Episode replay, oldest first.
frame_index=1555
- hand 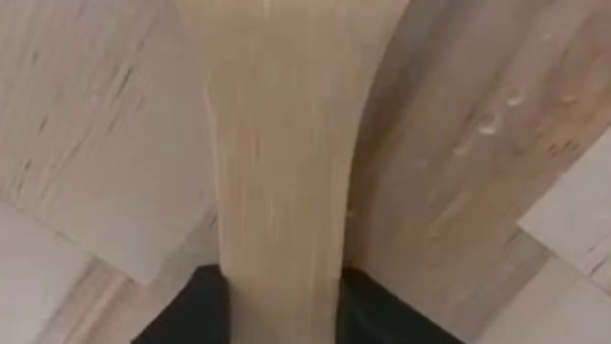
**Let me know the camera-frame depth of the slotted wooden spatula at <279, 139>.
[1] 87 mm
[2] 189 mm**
1

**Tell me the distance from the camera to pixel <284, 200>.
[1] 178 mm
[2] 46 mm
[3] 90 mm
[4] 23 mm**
3

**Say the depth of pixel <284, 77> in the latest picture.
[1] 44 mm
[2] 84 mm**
2

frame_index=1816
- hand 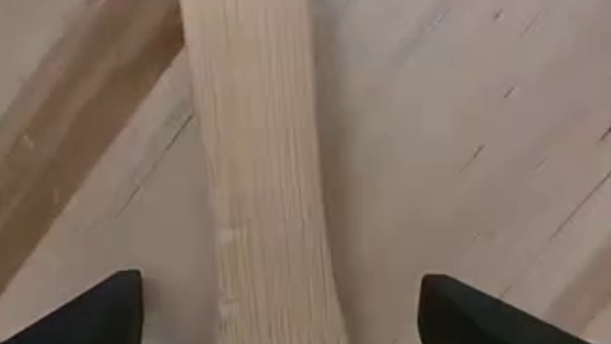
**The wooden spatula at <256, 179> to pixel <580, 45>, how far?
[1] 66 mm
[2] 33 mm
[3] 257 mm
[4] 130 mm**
1

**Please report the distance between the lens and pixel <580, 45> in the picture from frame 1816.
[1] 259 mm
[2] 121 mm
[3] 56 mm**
2

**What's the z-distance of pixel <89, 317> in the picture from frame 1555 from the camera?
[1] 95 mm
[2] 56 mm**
1

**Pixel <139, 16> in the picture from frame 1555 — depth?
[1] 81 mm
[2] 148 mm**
1

